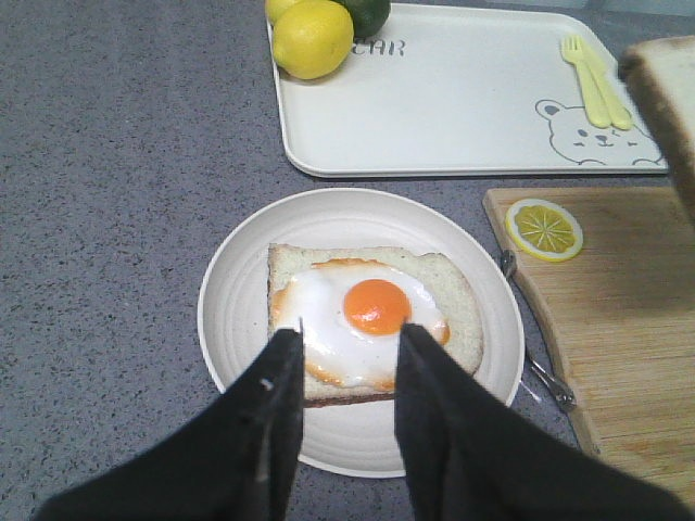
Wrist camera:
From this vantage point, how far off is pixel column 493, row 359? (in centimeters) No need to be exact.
It's about 33 cm away.
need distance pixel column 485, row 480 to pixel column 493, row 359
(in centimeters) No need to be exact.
~28 cm
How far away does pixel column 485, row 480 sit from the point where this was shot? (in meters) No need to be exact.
Roughly 0.07 m.
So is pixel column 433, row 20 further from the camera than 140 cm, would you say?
Nope.
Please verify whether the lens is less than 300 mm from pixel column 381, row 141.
Nope.
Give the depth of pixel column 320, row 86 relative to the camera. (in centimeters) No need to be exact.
Around 50 cm.
